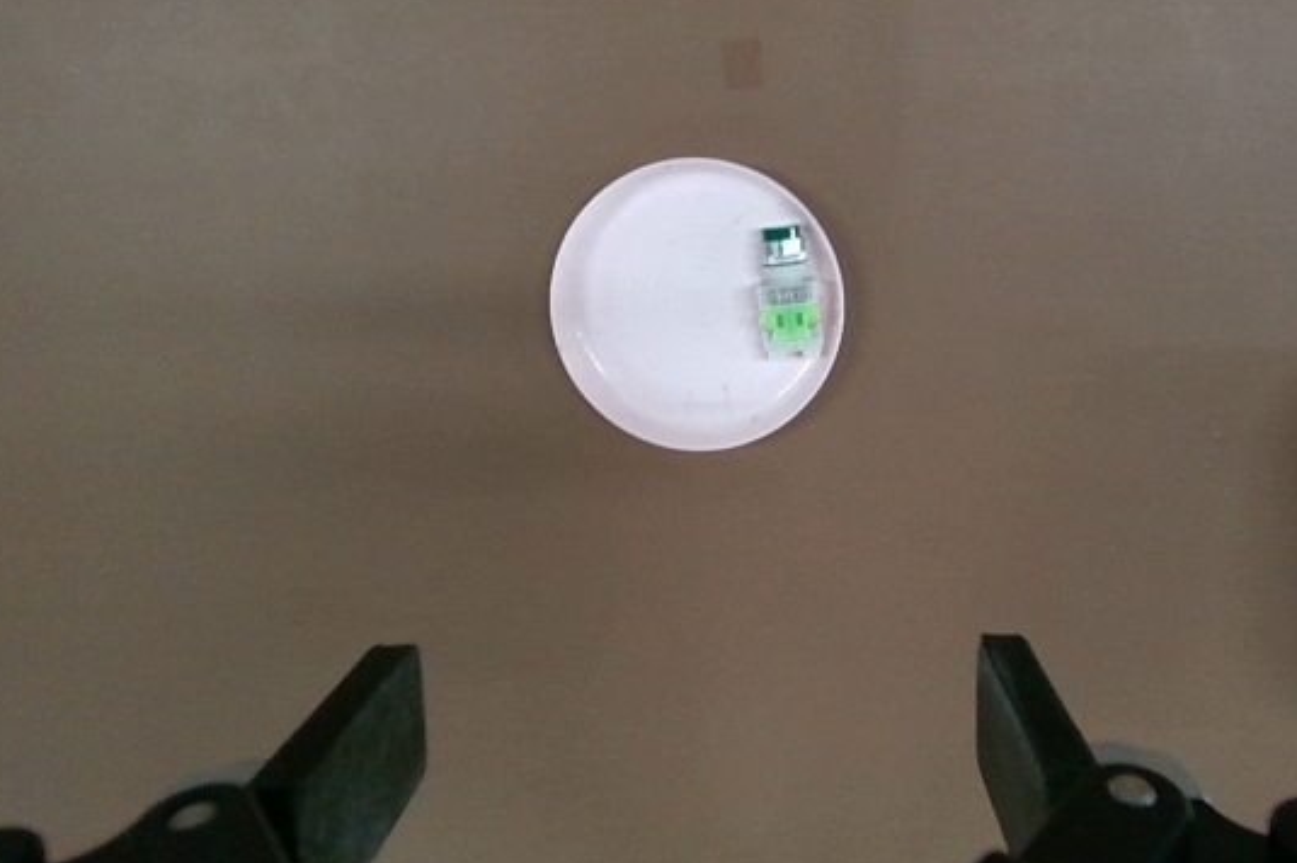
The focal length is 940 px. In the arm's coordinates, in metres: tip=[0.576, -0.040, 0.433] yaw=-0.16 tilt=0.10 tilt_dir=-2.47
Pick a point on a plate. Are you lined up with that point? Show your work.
Plate: at (658, 267)
Where the gripper would land: (795, 296)
Gap right in the picture ≈ -0.089 m
Gap up in the picture ≈ 0.015 m
Picture right, in the arm's axes = (cos(yaw), sin(yaw)) = (cos(-0.16), sin(-0.16)) = (0.987, -0.159)
Picture up, in the arm's axes = (-sin(yaw), cos(yaw)) = (0.159, 0.987)
Move = gap right · picture right + gap up · picture up = -0.089 · (0.987, -0.159) + 0.015 · (0.159, 0.987) = (-0.085, 0.029) m
Target = tip + move = (0.576, -0.040) + (-0.085, 0.029) = (0.491, -0.011) m
Length of the move = √((-0.085)² + 0.029²) = 0.090 m
Lined up (within 0.02 m)? 0.090 ≥ 0.02, so no
